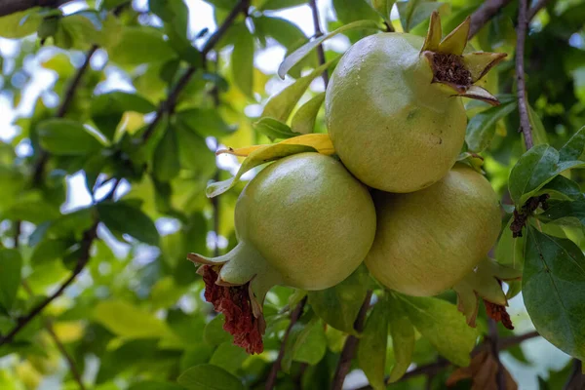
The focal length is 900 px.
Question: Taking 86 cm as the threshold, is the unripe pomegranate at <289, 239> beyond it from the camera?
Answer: No.

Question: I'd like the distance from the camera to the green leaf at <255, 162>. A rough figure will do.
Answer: ~46 cm.

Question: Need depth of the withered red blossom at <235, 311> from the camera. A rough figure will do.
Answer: ~44 cm.

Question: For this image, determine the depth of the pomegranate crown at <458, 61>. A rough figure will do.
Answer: ~43 cm.

